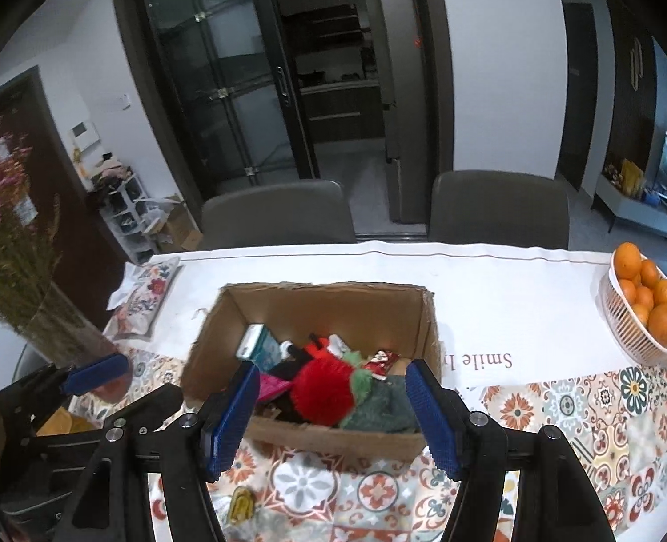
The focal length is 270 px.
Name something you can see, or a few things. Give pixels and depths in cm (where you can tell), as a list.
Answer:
- patterned cloth [571,414]
- red-and-green plush [327,389]: 25.9 cm

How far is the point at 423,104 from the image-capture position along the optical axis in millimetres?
1166

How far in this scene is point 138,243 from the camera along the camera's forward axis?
158.1 cm

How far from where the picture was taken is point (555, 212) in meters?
0.475

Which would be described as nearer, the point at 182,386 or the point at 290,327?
the point at 182,386

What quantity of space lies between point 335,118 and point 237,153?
6.030 ft

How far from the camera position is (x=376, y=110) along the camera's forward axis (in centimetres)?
264.7

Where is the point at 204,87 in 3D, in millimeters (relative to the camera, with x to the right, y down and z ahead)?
(-682, -1005, 1109)

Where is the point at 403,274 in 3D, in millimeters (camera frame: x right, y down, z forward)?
(125, 5, 475)

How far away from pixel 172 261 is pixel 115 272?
1.484 metres

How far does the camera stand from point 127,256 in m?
1.613

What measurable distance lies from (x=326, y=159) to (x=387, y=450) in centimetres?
299.8

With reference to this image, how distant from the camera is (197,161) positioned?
1.456 m

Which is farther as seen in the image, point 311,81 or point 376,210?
point 311,81

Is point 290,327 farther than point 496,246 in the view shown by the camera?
No

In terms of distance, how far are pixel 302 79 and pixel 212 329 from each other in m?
3.310

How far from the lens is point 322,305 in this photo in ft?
0.982

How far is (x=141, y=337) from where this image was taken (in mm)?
474
